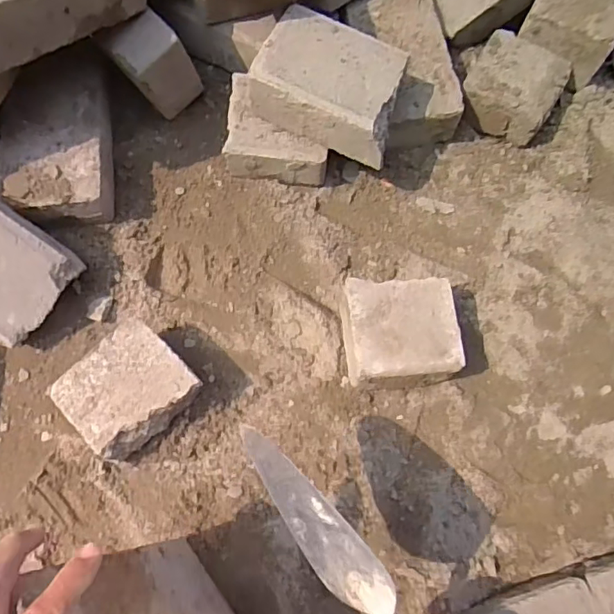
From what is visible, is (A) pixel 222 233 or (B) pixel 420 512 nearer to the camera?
(B) pixel 420 512

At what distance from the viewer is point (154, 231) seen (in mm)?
624

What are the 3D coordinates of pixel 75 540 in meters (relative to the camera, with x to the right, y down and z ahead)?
(-0.215, 0.218, 0.515)

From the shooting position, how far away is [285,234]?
630 mm

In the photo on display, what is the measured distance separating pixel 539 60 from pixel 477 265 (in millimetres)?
257

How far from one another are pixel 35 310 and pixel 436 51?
0.520m

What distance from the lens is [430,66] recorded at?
0.629 metres

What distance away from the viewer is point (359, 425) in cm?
55.8

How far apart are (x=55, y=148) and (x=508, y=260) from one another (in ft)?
1.669

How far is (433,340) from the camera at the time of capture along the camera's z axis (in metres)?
0.530

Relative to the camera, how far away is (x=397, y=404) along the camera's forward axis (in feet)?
1.870

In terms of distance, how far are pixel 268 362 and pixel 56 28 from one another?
37.2 cm

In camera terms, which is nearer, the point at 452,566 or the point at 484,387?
the point at 452,566

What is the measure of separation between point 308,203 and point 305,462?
0.962 feet

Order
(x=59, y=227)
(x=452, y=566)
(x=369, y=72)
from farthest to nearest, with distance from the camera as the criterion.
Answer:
(x=59, y=227) > (x=369, y=72) > (x=452, y=566)

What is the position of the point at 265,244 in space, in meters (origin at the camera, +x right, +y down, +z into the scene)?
(-0.047, -0.071, 0.623)

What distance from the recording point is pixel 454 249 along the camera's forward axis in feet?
2.087

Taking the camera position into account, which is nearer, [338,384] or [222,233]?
[338,384]

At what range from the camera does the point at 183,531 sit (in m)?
0.517

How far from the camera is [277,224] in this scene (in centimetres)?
63.3

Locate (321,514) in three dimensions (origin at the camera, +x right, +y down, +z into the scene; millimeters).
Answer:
(10, 141, 376)

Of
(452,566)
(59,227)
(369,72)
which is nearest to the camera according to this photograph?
(452,566)

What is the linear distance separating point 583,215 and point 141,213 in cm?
50.7
